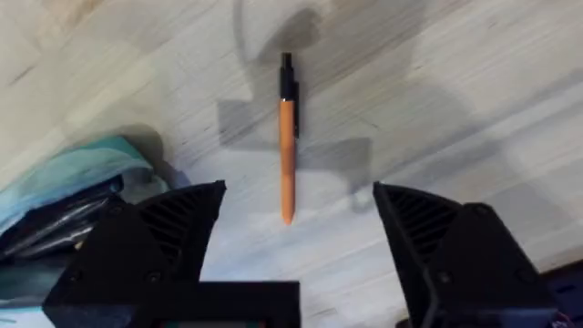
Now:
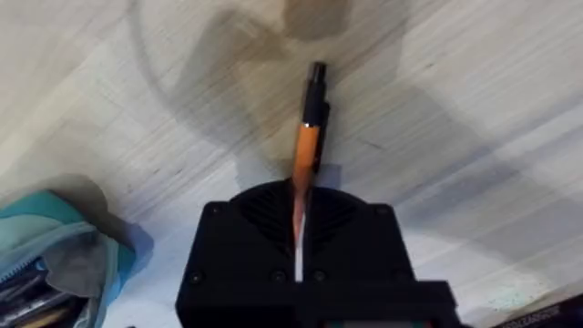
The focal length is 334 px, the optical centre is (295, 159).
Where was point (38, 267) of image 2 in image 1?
[112, 189]
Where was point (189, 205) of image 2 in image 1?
[225, 160]
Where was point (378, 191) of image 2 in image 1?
[374, 163]
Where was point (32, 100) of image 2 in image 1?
[128, 64]
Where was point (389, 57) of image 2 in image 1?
[390, 57]
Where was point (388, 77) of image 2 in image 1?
[388, 72]
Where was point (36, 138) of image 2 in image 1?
[124, 93]
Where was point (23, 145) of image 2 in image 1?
[112, 97]
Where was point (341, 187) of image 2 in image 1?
[346, 156]
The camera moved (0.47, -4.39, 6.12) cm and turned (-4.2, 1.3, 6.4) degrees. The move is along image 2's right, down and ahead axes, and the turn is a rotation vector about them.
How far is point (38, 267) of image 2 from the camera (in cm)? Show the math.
Same point in image 1: (112, 189)
Lens distortion: small
Corrected for the turn = (112, 189) rotated by (4.2, -1.3, -6.4) degrees = (106, 185)
Shift in y = 185 − 267 = -82 px
Pixels from centre = 185 − 159 = 26 px
Depth = (focal length × move down − pixels from centre × move ahead) ÷ shift = (334 × (-4.39) − 26 × 6.12) ÷ (-82) = (-1466.26 − 159.12) ÷ (-82) = -1625.38 ÷ (-82) = 19.8 cm
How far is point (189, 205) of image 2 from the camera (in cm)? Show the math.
Same point in image 1: (225, 160)
Lens distortion: small
Corrected for the turn = (225, 160) rotated by (4.2, -1.3, -6.4) degrees = (216, 144)
Shift in y = 144 − 205 = -61 px
Pixels from centre = 144 − 159 = -15 px
Depth = (focal length × move down − pixels from centre × move ahead) ÷ shift = (334 × (-4.39) − (-15) × 6.12) ÷ (-61) = (-1466.26 − (-91.8)) ÷ (-61) = -1374.46 ÷ (-61) = 22.5 cm
